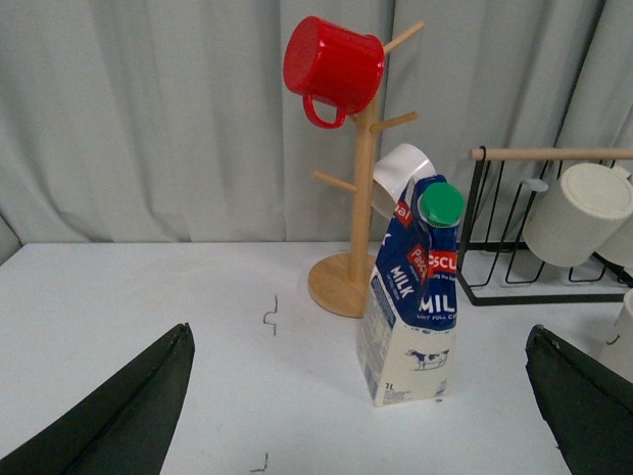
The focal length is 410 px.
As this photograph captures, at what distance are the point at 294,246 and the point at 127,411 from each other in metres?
0.543

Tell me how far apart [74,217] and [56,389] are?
28.5cm

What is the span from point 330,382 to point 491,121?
0.382 m

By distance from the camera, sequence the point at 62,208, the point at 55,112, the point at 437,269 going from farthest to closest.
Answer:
1. the point at 62,208
2. the point at 55,112
3. the point at 437,269

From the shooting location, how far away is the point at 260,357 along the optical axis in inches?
16.67

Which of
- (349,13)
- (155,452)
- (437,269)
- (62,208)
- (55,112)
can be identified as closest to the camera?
(155,452)

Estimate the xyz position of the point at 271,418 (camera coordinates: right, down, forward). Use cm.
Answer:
(-4.1, 16.1, 36.1)

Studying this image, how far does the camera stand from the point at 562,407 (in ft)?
0.284

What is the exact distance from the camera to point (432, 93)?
48.7 centimetres

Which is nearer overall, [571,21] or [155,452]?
[155,452]

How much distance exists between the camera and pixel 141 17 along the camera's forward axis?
1.441 feet

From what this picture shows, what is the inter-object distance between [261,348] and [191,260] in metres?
0.208

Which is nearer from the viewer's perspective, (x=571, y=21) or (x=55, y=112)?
(x=571, y=21)

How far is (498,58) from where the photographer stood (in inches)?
18.93

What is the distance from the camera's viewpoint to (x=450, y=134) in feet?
1.701

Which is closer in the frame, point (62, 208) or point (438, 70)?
point (438, 70)

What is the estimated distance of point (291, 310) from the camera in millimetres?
489

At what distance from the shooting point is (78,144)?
50.5 centimetres

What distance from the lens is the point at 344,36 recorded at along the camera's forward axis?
34.5 cm

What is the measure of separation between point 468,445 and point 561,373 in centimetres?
29.9

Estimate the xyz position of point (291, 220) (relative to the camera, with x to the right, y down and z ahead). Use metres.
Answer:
(-0.036, -0.025, 0.581)

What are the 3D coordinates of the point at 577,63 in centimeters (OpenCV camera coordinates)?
(31.2, -20.8, 48.6)

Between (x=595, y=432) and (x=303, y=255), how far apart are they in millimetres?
518
